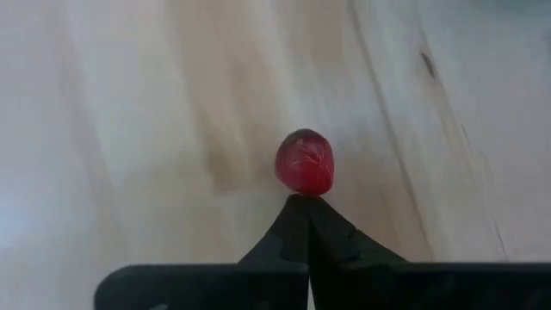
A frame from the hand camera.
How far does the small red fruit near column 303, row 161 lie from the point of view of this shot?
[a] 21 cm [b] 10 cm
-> [b]
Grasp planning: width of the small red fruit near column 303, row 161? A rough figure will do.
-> 2 cm
